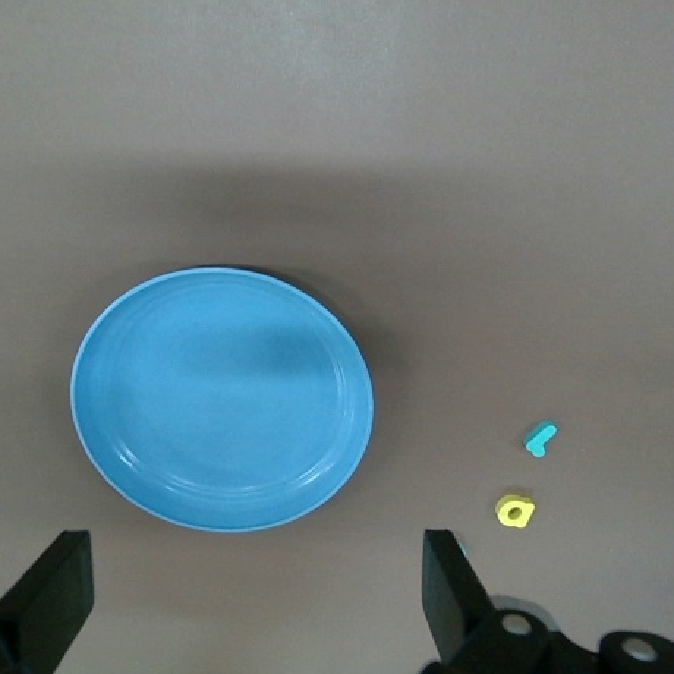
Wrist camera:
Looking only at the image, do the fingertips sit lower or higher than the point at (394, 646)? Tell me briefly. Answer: The fingertips are higher in the image.
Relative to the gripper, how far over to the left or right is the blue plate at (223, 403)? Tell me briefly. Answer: For the blue plate at (223, 403): 40 mm to the left.
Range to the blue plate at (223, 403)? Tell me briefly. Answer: Somewhere near 396 mm.
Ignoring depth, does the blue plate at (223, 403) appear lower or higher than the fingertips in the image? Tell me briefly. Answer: The blue plate at (223, 403) is higher in the image.
